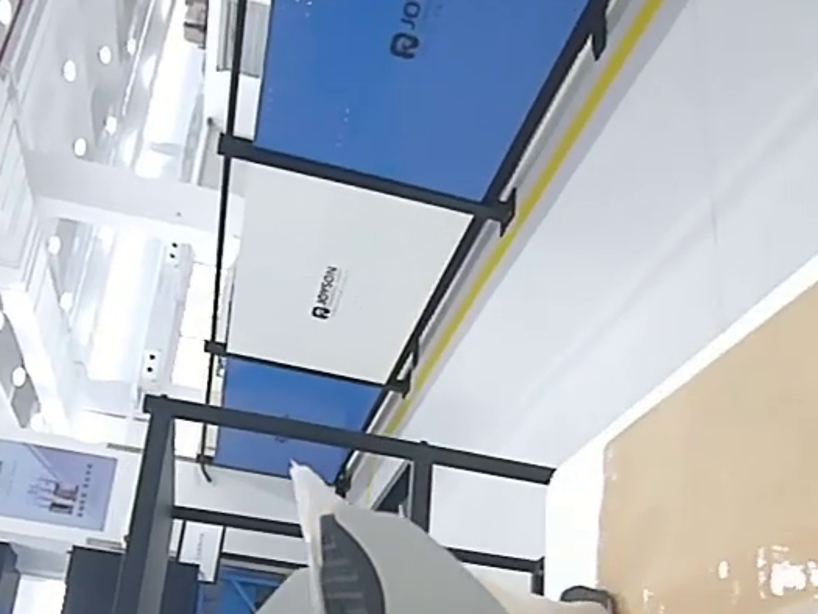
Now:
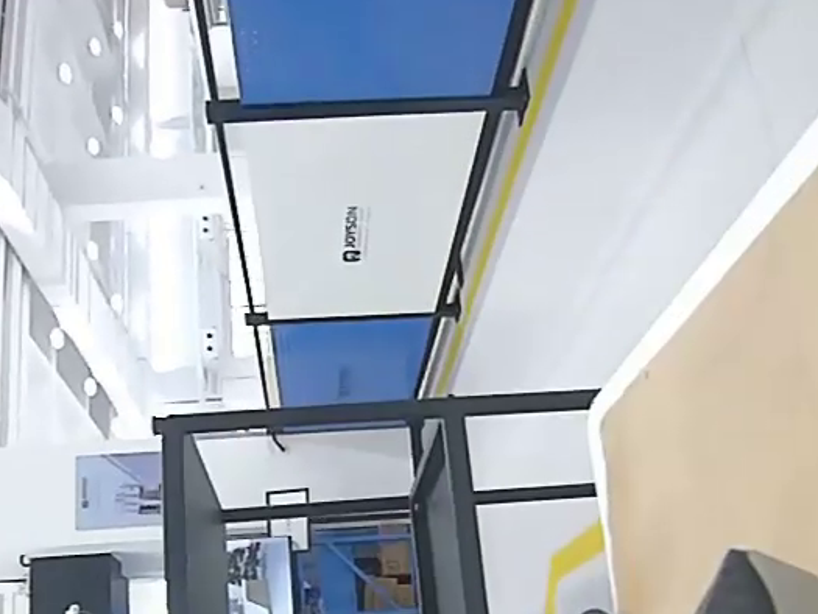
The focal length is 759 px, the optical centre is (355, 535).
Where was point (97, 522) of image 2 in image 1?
[3, 509]
